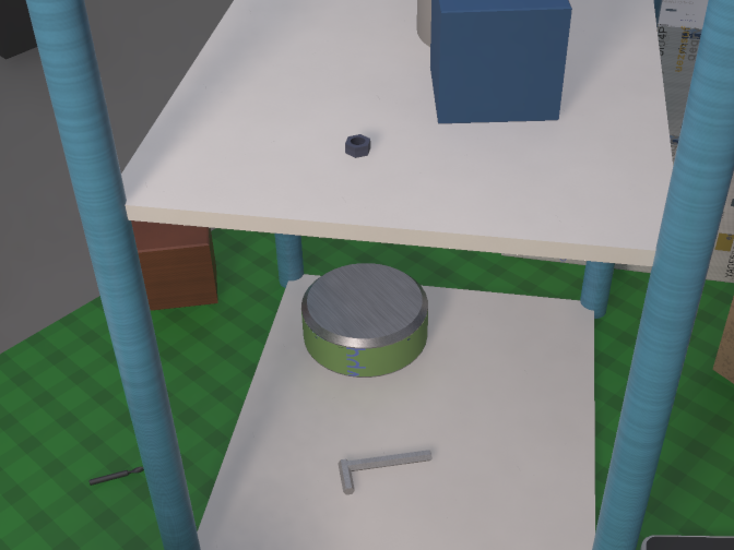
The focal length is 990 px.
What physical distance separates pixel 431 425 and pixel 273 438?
9.9cm

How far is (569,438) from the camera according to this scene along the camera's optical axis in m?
0.607

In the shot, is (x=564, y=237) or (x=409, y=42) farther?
(x=409, y=42)

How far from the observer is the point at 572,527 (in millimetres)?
557

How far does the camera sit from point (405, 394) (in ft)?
2.093

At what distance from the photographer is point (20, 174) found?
2.333 meters

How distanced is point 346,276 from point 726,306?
27.3cm

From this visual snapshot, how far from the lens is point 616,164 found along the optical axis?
1.314 feet

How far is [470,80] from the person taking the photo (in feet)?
1.358

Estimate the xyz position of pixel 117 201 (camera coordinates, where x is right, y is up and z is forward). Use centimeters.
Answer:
(-9.7, 2.9, 38.0)

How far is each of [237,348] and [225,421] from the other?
0.068m

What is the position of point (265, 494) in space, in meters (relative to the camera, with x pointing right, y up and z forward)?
(-0.059, -0.129, 0.577)

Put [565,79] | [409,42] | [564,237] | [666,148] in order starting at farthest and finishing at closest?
1. [409,42]
2. [565,79]
3. [666,148]
4. [564,237]

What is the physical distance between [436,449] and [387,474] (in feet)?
0.117

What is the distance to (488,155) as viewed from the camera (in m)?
0.408

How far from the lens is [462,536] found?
553 mm

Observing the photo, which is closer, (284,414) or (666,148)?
(666,148)
